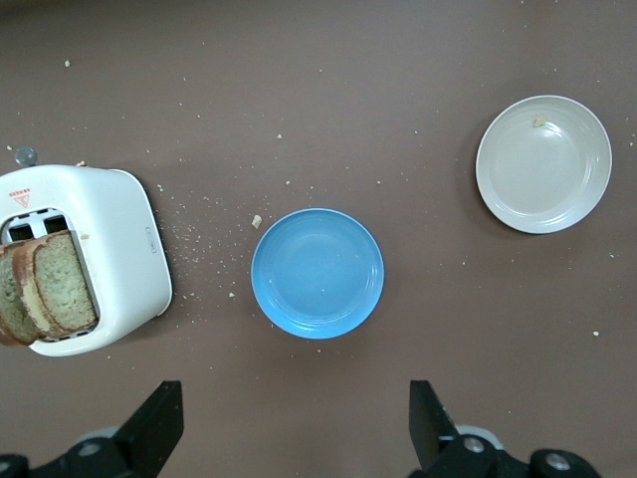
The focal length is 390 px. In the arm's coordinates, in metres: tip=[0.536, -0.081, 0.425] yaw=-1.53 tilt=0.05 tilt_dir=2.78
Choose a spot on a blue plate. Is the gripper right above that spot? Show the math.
Blue plate: at (317, 263)
Going straight down, the gripper lands at: (321, 245)
Gap right in the picture ~ -0.007 m
Gap up in the picture ~ -0.028 m
Picture right, in the arm's axes = (cos(yaw), sin(yaw)) = (cos(-1.53), sin(-1.53)) = (0.041, -0.999)
Picture up, in the arm's axes = (-sin(yaw), cos(yaw)) = (0.999, 0.041)
Move = gap right * picture right + gap up * picture up = -0.007 * (0.041, -0.999) + (-0.028) * (0.999, 0.041) = (-0.028, 0.006) m
New position = tip + move = (0.536, -0.081) + (-0.028, 0.006) = (0.508, -0.075) m
Length of the move = sqrt((-0.028)**2 + 0.006**2) = 0.029 m
Lined up (within 0.02 m)? 0.029 >= 0.02, so no
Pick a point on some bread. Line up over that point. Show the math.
Bread: at (18, 331)
Going straight down, the gripper lands at: (321, 245)
Gap right in the picture ~ -0.306 m
Gap up in the picture ~ -0.052 m
Picture right, in the arm's axes = (cos(yaw), sin(yaw)) = (cos(-1.53), sin(-1.53)) = (0.041, -0.999)
Picture up, in the arm's axes = (-sin(yaw), cos(yaw)) = (0.999, 0.041)
Move = gap right * picture right + gap up * picture up = -0.306 * (0.041, -0.999) + (-0.052) * (0.999, 0.041) = (-0.064, 0.304) m
New position = tip + move = (0.536, -0.081) + (-0.064, 0.304) = (0.472, 0.223) m
Length of the move = sqrt((-0.064)**2 + 0.304**2) = 0.311 m
Lined up already (within 0.02 m)? 0.311 >= 0.02, so no
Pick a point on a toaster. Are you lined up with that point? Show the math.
Toaster: at (103, 204)
Going straight down, the gripper lands at: (321, 245)
Gap right in the picture ~ -0.255 m
Gap up in the picture ~ 0.072 m
Picture right, in the arm's axes = (cos(yaw), sin(yaw)) = (cos(-1.53), sin(-1.53)) = (0.041, -0.999)
Picture up, in the arm's axes = (-sin(yaw), cos(yaw)) = (0.999, 0.041)
Move = gap right * picture right + gap up * picture up = -0.255 * (0.041, -0.999) + 0.072 * (0.999, 0.041) = (0.061, 0.258) m
New position = tip + move = (0.536, -0.081) + (0.061, 0.258) = (0.597, 0.177) m
Length of the move = sqrt(0.061**2 + 0.258**2) = 0.265 m
Lined up (within 0.02 m)? 0.265 >= 0.02, so no
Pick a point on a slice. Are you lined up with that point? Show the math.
Slice: at (47, 269)
Going straight down, the gripper lands at: (321, 245)
Gap right in the picture ~ -0.278 m
Gap up in the picture ~ 0.010 m (as if seen from straight overhead; perspective puts the point's pixel below the landing spot)
Picture right, in the arm's axes = (cos(yaw), sin(yaw)) = (cos(-1.53), sin(-1.53)) = (0.041, -0.999)
Picture up, in the arm's axes = (-sin(yaw), cos(yaw)) = (0.999, 0.041)
Move = gap right * picture right + gap up * picture up = -0.278 * (0.041, -0.999) + 0.010 * (0.999, 0.041) = (-0.001, 0.278) m
New position = tip + move = (0.536, -0.081) + (-0.001, 0.278) = (0.535, 0.197) m
Length of the move = sqrt((-0.001)**2 + 0.278**2) = 0.278 m
Lined up (within 0.02 m)? 0.278 >= 0.02, so no
